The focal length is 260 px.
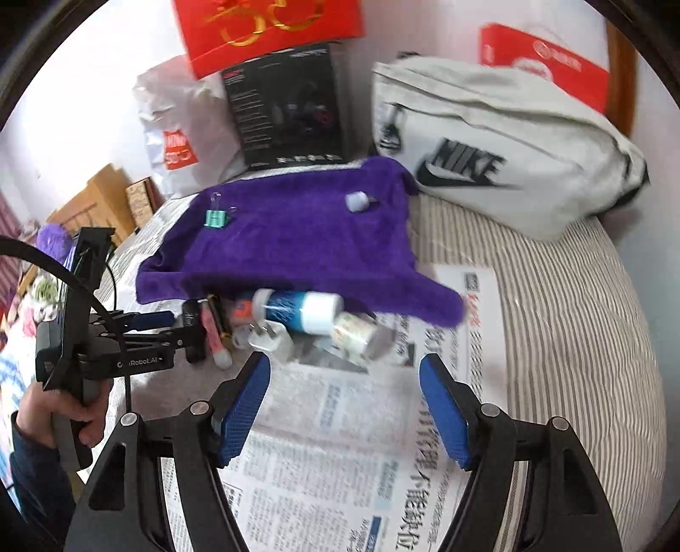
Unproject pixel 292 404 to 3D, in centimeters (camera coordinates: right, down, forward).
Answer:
(-4.2, 9.1, 18.9)

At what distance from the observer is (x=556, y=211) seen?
220 millimetres

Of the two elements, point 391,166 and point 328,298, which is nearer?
point 328,298

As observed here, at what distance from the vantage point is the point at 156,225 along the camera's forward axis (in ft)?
1.40

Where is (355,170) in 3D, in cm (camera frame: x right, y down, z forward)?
(1.4, -16.8, 34.2)

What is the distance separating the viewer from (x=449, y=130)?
10.01 inches

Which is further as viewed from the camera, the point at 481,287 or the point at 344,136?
the point at 344,136

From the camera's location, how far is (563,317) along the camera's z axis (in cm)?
19.7

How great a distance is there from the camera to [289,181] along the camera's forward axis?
363mm

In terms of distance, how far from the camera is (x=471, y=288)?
0.23 metres

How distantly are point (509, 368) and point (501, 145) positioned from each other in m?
0.23

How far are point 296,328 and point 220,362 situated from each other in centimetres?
8.2

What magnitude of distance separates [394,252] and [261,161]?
1.249ft

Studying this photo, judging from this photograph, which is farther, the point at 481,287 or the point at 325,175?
the point at 325,175

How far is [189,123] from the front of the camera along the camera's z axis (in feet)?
1.07

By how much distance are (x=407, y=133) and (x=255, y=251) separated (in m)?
0.25

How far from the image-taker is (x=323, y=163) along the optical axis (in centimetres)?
44.6

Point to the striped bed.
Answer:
(573, 318)
